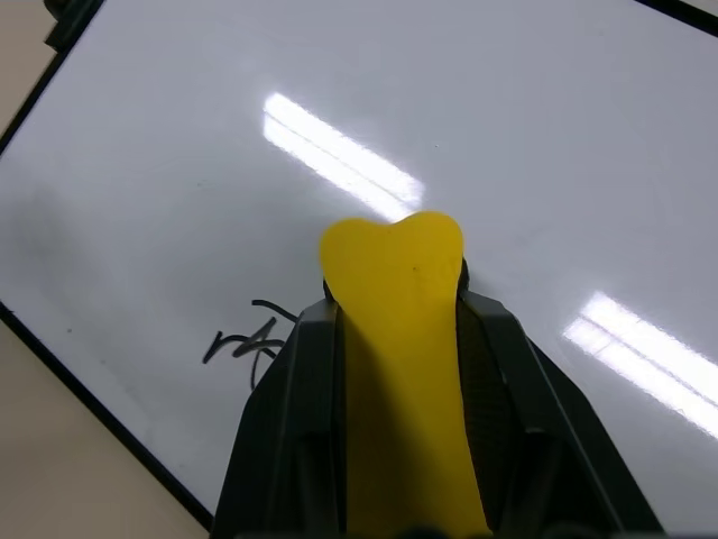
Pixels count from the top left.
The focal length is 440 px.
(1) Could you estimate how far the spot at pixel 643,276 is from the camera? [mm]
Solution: approximately 111 mm
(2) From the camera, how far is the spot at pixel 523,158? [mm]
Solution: approximately 121 mm
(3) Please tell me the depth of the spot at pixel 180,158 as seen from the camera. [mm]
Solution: approximately 144 mm
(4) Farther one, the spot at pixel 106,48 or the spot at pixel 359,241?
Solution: the spot at pixel 106,48
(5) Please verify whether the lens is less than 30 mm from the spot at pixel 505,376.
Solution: no
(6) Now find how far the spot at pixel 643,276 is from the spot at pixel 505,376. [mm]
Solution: approximately 69 mm
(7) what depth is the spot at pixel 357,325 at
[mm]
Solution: approximately 90 mm
